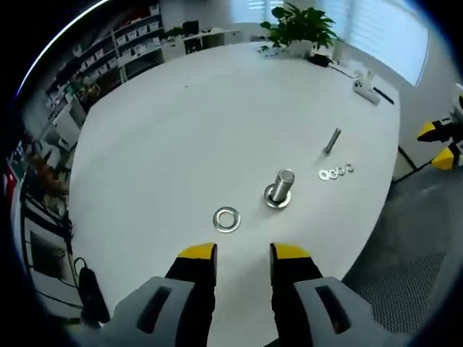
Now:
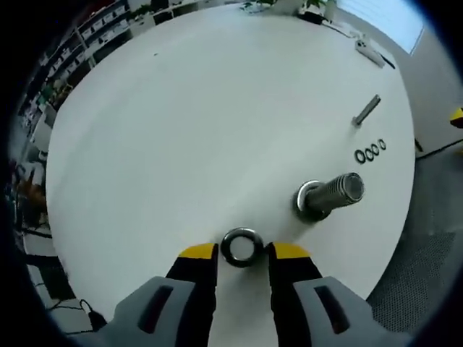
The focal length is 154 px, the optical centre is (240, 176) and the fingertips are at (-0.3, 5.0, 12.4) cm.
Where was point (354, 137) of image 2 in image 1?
[321, 162]
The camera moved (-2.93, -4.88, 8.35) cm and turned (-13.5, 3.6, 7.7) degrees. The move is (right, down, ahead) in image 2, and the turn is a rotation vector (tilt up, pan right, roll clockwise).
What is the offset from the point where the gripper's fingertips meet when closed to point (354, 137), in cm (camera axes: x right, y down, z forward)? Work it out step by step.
Same point in image 1: (321, 162)
Lens distortion: too large to triangulate
Depth ~ 15.6 cm
Right of the camera ~ 14.9 cm
Down from the camera ~ -5.1 cm
Offset = (right, down, depth) - fingertips = (14.9, -5.1, 15.6) - (-0.3, 5.0, 12.4) = (15.2, -10.1, 3.2) cm
Between the fingers? no
